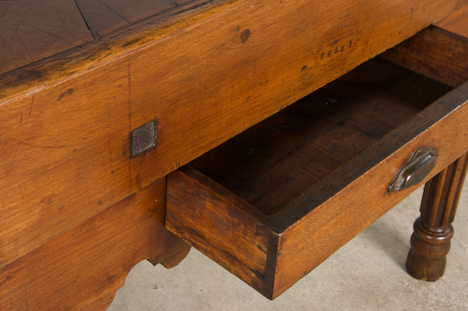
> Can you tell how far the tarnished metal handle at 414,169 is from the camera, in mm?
About 1304 mm.
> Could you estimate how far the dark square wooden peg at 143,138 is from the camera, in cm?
About 114.2 cm.
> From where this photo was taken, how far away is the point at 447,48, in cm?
About 161.2 cm.
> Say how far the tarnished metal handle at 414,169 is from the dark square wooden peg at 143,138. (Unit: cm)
About 40.4 cm.
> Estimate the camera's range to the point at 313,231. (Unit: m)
About 1.189 m.
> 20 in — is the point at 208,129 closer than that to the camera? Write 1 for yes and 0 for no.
0
